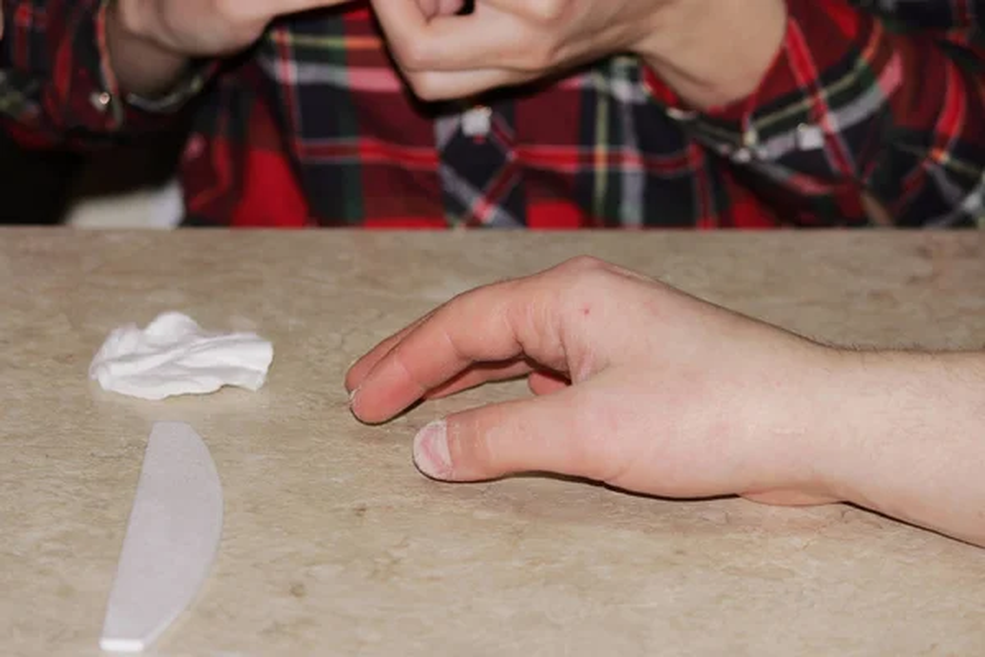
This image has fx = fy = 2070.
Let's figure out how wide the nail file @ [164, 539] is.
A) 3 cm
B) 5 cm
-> A
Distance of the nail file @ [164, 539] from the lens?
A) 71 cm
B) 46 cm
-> A
